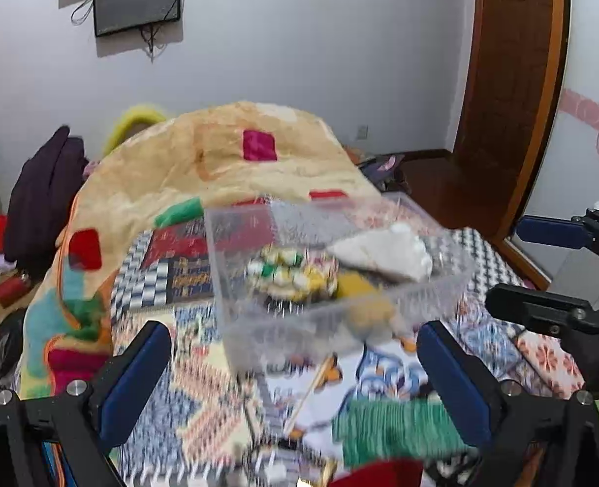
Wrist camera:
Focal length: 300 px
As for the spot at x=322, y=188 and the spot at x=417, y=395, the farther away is the spot at x=322, y=188.
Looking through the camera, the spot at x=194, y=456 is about 0.178 meters away.
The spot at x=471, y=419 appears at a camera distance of 0.062 meters.
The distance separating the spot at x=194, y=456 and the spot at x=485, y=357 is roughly 0.292 meters.
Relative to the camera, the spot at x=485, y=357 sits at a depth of 0.261 meters.
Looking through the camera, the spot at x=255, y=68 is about 1.312 meters away.
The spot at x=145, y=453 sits 0.171 meters from the camera.
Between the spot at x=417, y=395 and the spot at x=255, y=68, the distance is 1.507 meters.
